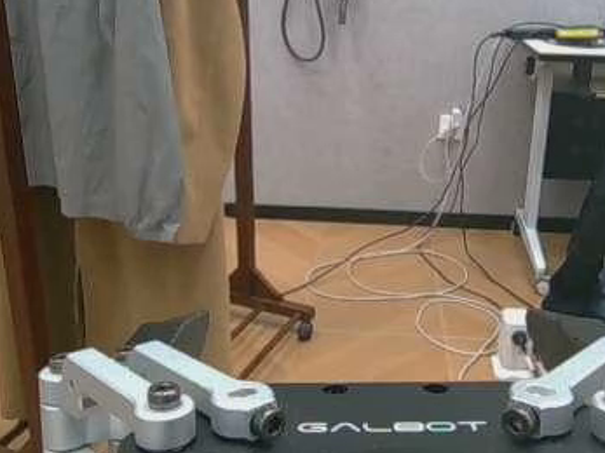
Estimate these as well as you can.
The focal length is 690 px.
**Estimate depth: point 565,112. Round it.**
Approximately 7 feet

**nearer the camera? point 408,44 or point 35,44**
Point 35,44

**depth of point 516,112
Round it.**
Approximately 8 feet

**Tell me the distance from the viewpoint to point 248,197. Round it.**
Approximately 6 feet

